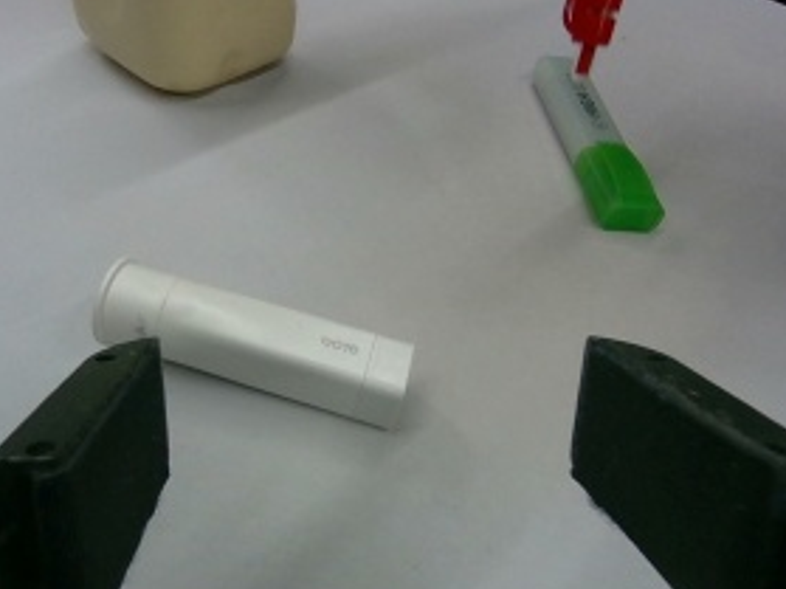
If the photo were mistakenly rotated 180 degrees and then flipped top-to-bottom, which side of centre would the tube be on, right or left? right
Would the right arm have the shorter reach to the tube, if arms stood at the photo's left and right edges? no
